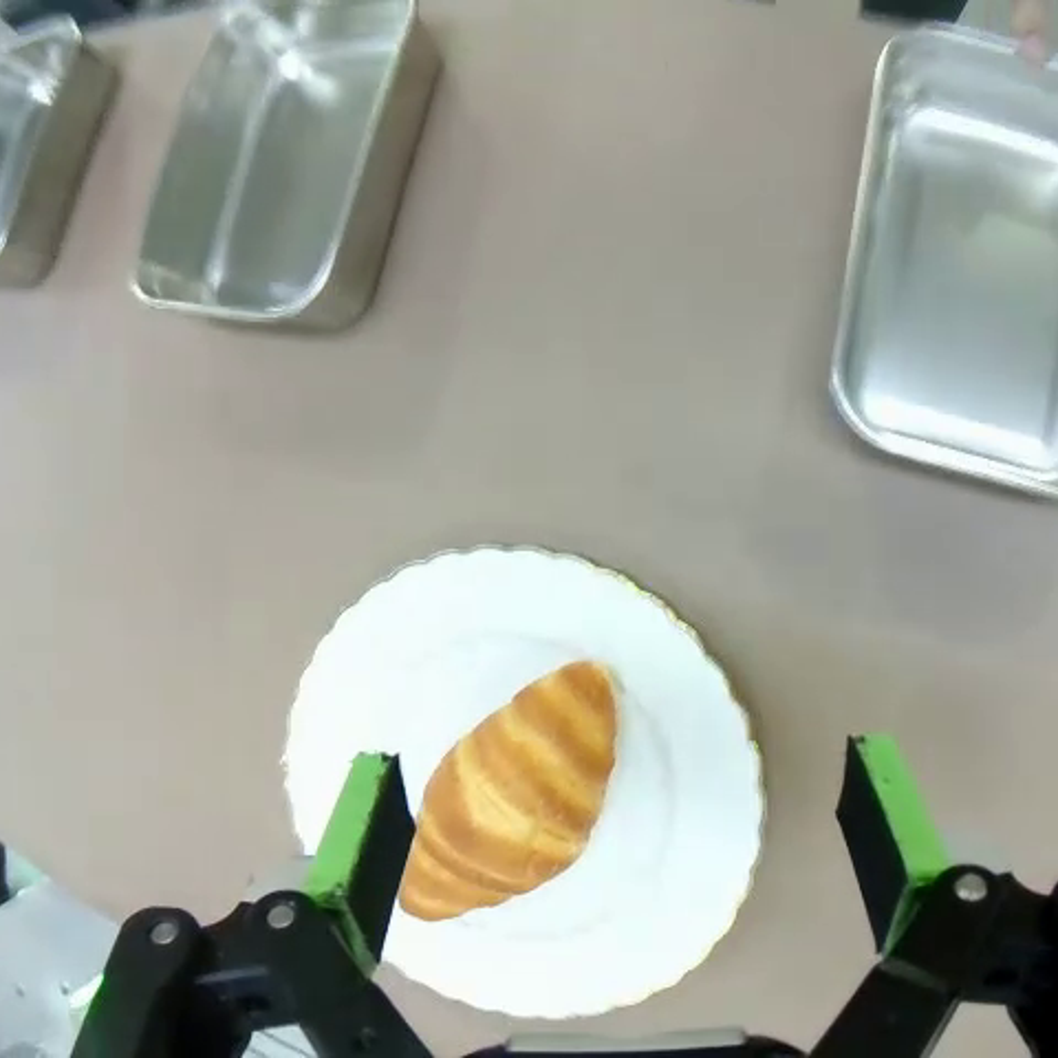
- I need the width of the bread. (Unit: m)
- 0.071 m.
- Tell me the distance from the viewpoint to the container. (Unit: m)
- 0.301 m.
- Please give distance of the white plate @ x=695, y=851 from the bread @ x=514, y=790. (Unit: m)
- 0.083 m.
